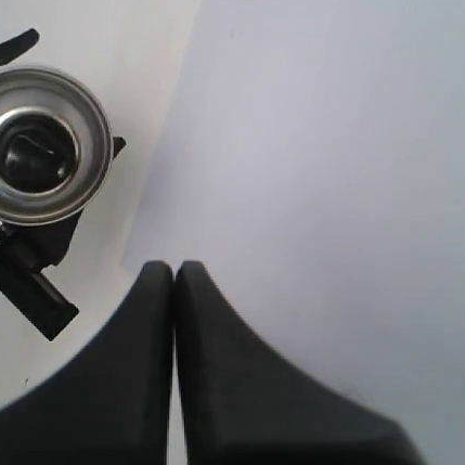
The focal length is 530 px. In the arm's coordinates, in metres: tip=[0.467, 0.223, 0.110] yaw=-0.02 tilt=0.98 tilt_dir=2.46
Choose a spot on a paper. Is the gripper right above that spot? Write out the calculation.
Paper: pixel (334, 162)
Spot straight below the gripper: (426, 316)
Error right in the image ≈ -0.036 m
Error up in the image ≈ 0.066 m
Image right, in the arm's axes = (cos(yaw), sin(yaw)) = (cos(-0.02), sin(-0.02)) = (1.000, -0.020)
Image up, in the arm's axes = (-sin(yaw), cos(yaw)) = (0.020, 1.000)
Move = error right * image right + error up * image up = -0.036 * (1.000, -0.020) + 0.066 * (0.020, 1.000) = (-0.035, 0.067) m
Target = tip + move = (0.467, 0.223) + (-0.035, 0.067) = (0.432, 0.290) m
Distance to move = sqrt((-0.035)^2 + 0.067^2) = 0.076 m
Lined up (within 0.02 m)? 0.076 >= 0.02, so no
